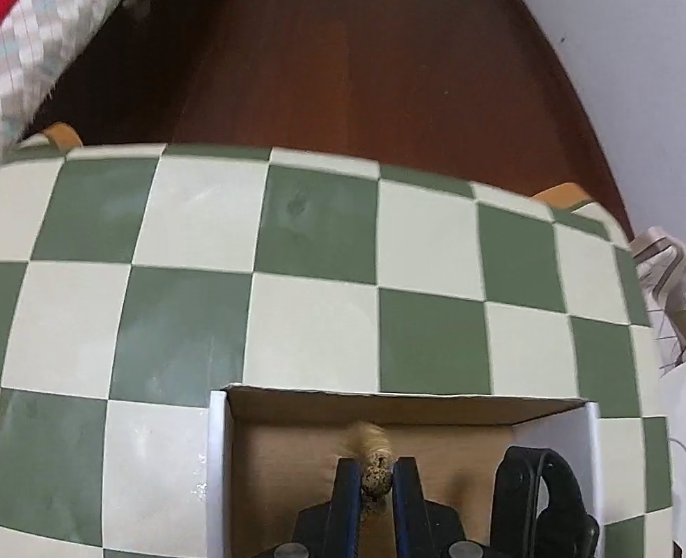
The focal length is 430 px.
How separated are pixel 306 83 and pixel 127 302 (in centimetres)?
90.7

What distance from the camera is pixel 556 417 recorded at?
20.5cm

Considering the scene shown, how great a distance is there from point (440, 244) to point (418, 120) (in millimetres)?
823

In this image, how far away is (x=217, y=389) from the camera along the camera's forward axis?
0.216 meters

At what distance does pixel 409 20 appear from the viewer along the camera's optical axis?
1.251 meters

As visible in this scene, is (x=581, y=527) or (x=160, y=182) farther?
(x=160, y=182)

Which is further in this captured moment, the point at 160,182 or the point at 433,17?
the point at 433,17

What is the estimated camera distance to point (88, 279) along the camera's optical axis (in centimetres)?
22.4

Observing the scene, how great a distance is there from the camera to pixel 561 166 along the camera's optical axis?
43.34 inches

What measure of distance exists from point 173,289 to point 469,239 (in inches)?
7.87

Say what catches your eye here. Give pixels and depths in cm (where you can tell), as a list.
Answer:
- tan beaded bracelet [373,476]
- open cardboard box [592,442]: 17.5 cm

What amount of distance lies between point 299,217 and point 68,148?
187mm

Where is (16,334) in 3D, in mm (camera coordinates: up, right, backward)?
(-22, -196, -199)

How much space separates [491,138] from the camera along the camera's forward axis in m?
1.058

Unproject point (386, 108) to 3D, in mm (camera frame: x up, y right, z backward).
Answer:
(430, 101, -1005)

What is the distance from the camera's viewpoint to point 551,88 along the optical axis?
1.292 m

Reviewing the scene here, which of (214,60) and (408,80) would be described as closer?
(214,60)

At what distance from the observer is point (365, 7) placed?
1.230 meters
